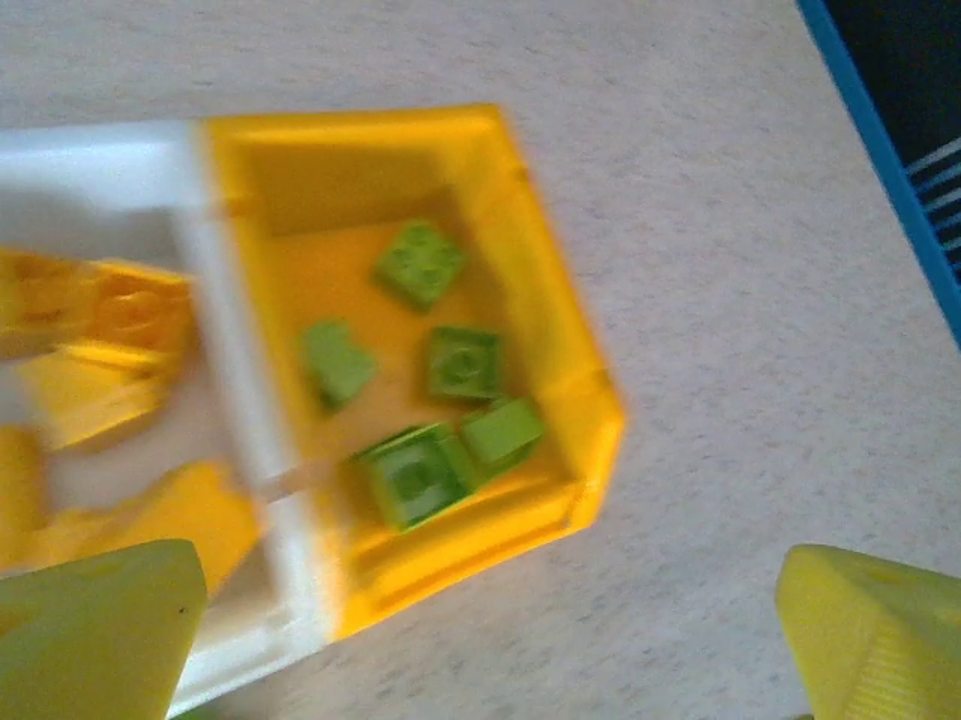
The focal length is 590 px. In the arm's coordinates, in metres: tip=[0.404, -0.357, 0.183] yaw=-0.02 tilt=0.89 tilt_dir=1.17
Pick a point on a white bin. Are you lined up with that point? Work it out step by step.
White bin: at (295, 570)
Where the gripper would land if it went straight down: (354, 567)
Error right in the image ≈ -0.019 m
Error up in the image ≈ 0.000 m
Image right, in the arm's axes = (cos(yaw), sin(yaw)) = (cos(-0.02), sin(-0.02)) = (1.000, -0.020)
Image up, in the arm's axes = (-sin(yaw), cos(yaw)) = (0.020, 1.000)
Move = error right × image right + error up × image up = -0.019 × (1.000, -0.020) + 0.000 × (0.020, 1.000) = (-0.019, 0.000) m
New position = tip + move = (0.404, -0.357) + (-0.019, 0.000) = (0.385, -0.357) m
Length of the move = √((-0.019)² + 0.000²) = 0.019 m
Lined up (within 0.02 m)? 0.019 < 0.02, so yes
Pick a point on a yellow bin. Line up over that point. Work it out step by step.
Yellow bin: at (571, 360)
Where the gripper would land if it went straight down: (354, 567)
Error right in the image ≈ 0.076 m
Error up in the image ≈ 0.076 m
Image right, in the arm's axes = (cos(yaw), sin(yaw)) = (cos(-0.02), sin(-0.02)) = (1.000, -0.020)
Image up, in the arm's axes = (-sin(yaw), cos(yaw)) = (0.020, 1.000)
Move = error right × image right + error up × image up = 0.076 × (1.000, -0.020) + 0.076 × (0.020, 1.000) = (0.078, 0.074) m
New position = tip + move = (0.404, -0.357) + (0.078, 0.074) = (0.482, -0.283) m
Length of the move = √(0.078² + 0.074²) = 0.108 m
Lined up before the move (within 0.02 m)? 0.108 ≥ 0.02, so no
